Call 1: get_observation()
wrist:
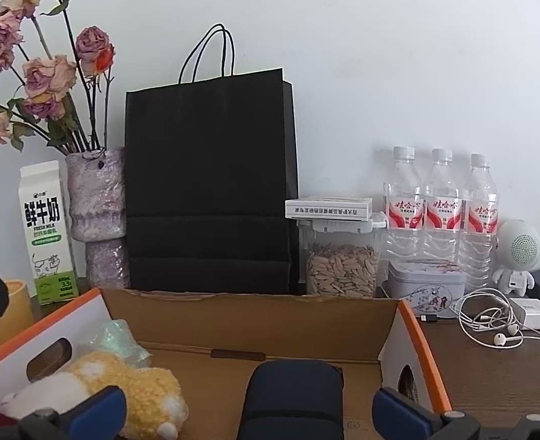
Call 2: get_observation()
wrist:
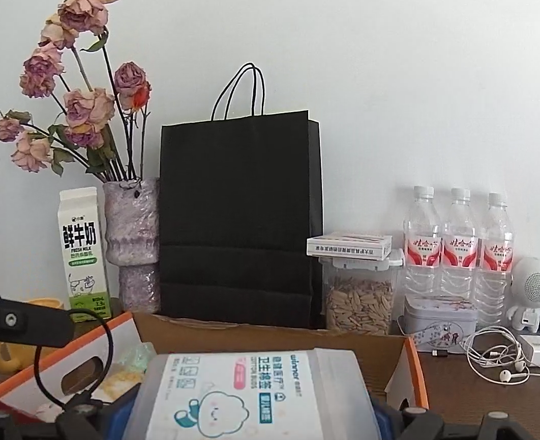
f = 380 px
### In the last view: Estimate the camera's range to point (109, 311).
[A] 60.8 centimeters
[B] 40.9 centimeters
[A]

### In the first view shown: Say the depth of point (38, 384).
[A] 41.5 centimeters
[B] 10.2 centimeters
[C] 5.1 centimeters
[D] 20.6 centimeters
[D]

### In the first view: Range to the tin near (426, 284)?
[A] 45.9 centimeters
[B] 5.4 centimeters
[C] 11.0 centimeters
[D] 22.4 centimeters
[A]

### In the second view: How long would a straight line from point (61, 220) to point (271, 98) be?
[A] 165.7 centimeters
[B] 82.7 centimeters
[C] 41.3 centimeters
[C]

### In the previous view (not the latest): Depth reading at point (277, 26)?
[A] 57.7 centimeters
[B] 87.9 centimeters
[A]

